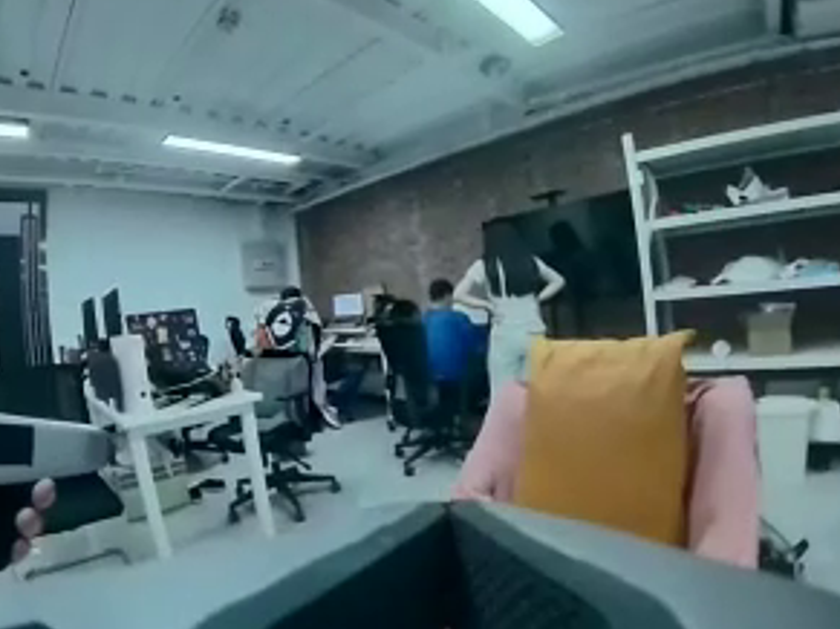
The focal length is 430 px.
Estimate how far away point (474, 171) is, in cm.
395.5
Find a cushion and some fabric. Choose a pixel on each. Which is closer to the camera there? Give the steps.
Cushion: pixel (607, 402), depth ≈ 84.5 cm
Fabric: pixel (454, 341), depth ≈ 280.7 cm
Compare the depths: 84.5 < 280.7
Answer: cushion
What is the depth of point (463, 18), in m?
2.533
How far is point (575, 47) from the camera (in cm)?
298.6
